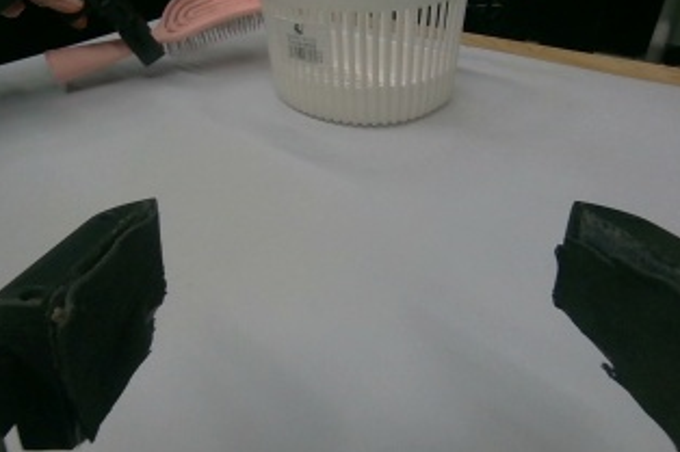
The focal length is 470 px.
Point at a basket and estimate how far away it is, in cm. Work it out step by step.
Pixel: (362, 50)
Endpoints: (267, 32), (462, 32)
Apparent size = 462 - 267 = 195 px
Physical size: about 13.8 cm
Depth = focal length * physical size / apparent size = 470 * 13.8 / 195 = 33.3 cm
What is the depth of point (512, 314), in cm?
20.0
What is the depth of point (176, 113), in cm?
38.8
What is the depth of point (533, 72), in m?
0.403
